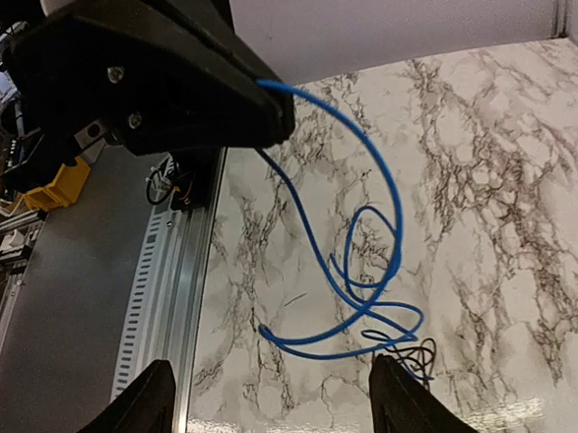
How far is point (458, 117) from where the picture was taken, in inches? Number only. 17
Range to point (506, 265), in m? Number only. 0.31
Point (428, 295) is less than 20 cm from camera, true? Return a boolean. False
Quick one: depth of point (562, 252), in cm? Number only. 29
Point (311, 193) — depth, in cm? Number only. 45
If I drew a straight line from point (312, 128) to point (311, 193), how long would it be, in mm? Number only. 130
